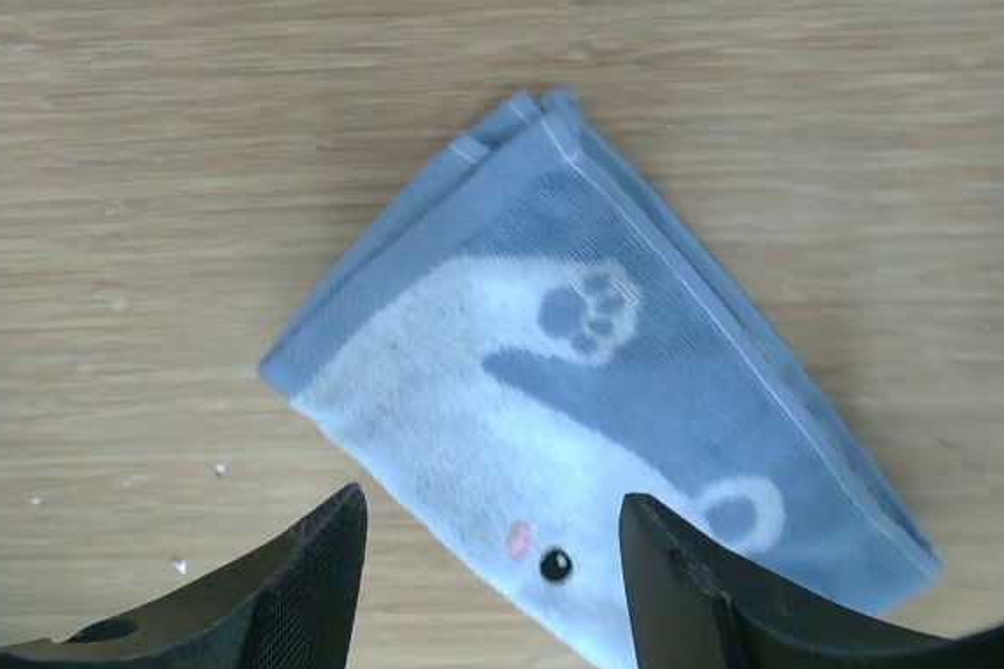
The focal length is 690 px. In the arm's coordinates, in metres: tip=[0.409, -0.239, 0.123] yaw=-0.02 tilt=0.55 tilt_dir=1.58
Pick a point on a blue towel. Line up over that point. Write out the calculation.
Blue towel: pixel (525, 350)
Spot straight below the gripper: (506, 385)
Gap right in the image ≈ 0.007 m
Gap up in the image ≈ 0.012 m
Image right, in the arm's axes = (cos(yaw), sin(yaw)) = (cos(-0.02), sin(-0.02)) = (1.000, -0.020)
Image up, in the arm's axes = (-sin(yaw), cos(yaw)) = (0.020, 1.000)
Move = gap right × image right + gap up × image up = 0.007 × (1.000, -0.020) + 0.012 × (0.020, 1.000) = (0.007, 0.012) m
New position = tip + move = (0.409, -0.239) + (0.007, 0.012) = (0.416, -0.227) m
Length of the move = √(0.007² + 0.012²) = 0.014 m
Lined up before the move (within 0.02 m)? 0.014 < 0.02, so yes
